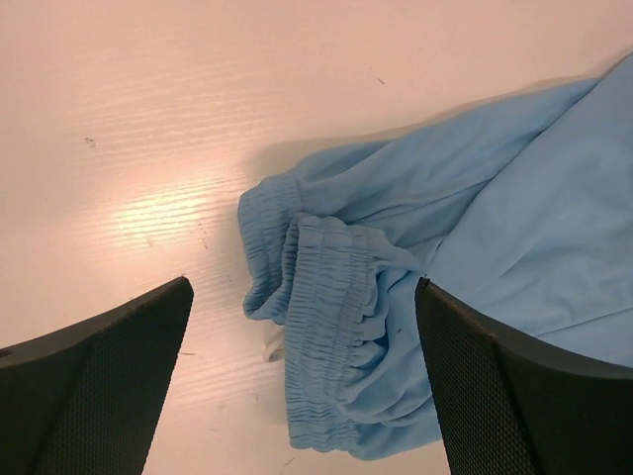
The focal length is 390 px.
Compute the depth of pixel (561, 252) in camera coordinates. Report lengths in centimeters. 31.9 cm.
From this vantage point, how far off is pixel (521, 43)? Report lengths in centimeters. 29.5 cm.
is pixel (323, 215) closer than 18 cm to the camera No.
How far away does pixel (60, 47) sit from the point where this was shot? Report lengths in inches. 10.2 in.
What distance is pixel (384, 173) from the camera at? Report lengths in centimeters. 28.7 cm.
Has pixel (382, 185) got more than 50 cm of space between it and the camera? No.
